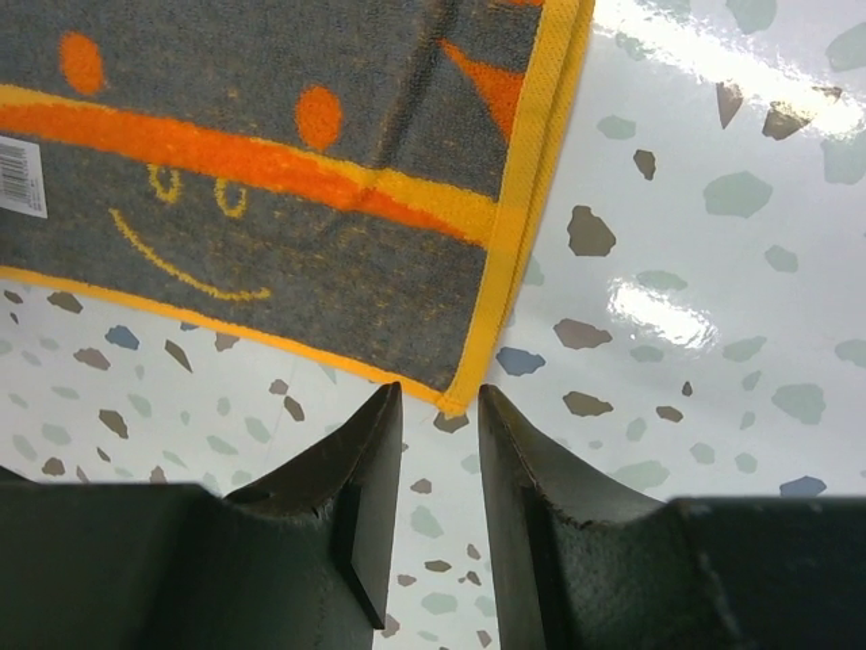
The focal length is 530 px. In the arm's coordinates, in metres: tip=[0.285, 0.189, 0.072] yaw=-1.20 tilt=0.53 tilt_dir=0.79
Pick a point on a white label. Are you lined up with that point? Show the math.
White label: pixel (22, 188)
Where the gripper would land: (476, 321)
Error right in the picture ≈ -0.197 m
Error up in the picture ≈ 0.045 m
Picture right, in the arm's axes = (cos(yaw), sin(yaw)) = (cos(-1.20), sin(-1.20)) = (0.362, -0.932)
Picture up, in the arm's axes = (-sin(yaw), cos(yaw)) = (0.932, 0.362)
Move = error right * picture right + error up * picture up = -0.197 * (0.362, -0.932) + 0.045 * (0.932, 0.362) = (-0.029, 0.200) m
Target = tip + move = (0.285, 0.189) + (-0.029, 0.200) = (0.256, 0.389) m
Length of the move = sqrt((-0.029)^2 + 0.200^2) = 0.202 m
Lined up (within 0.02 m)? 0.202 >= 0.02, so no
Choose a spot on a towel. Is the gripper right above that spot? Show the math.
Towel: pixel (314, 179)
Where the gripper would land: (476, 321)
Error right in the picture ≈ -0.059 m
Error up in the picture ≈ 0.052 m
Picture right, in the arm's axes = (cos(yaw), sin(yaw)) = (cos(-1.20), sin(-1.20)) = (0.362, -0.932)
Picture up, in the arm's axes = (-sin(yaw), cos(yaw)) = (0.932, 0.362)
Move = error right * picture right + error up * picture up = -0.059 * (0.362, -0.932) + 0.052 * (0.932, 0.362) = (0.027, 0.074) m
Target = tip + move = (0.285, 0.189) + (0.027, 0.074) = (0.312, 0.263) m
Length of the move = sqrt(0.027^2 + 0.074^2) = 0.079 m
Lined up (within 0.02 m)? 0.079 >= 0.02, so no
